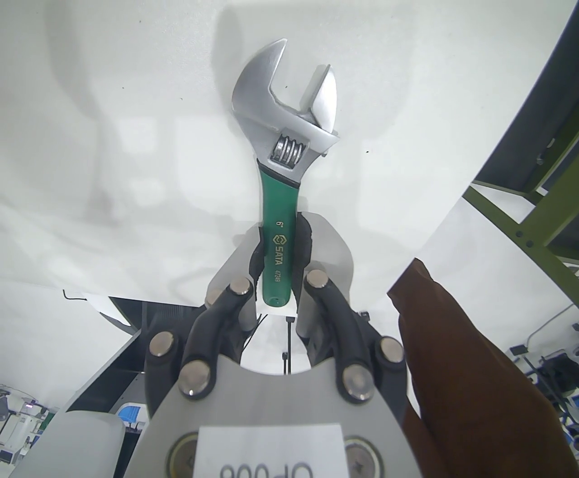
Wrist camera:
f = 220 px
Query: Camera-wise, pixel [151, 325] or the wrench located at [276, 194], which is closer?
Result: The wrench located at [276, 194]
Query: Say whether pixel [242, 293] sits closer to the lens than pixel [387, 194] does.
Result: Yep
Query: Estimate the depth separation of pixel [191, 222] relative to pixel [408, 34]. Give it in cm.
Result: ~5.7 centimetres
Query: What's the range from the camera to pixel [224, 377] in cm?
Result: ~6.1 centimetres
Query: please estimate depth for pixel [203, 21]
Give it in cm.
Result: ~6.8 centimetres
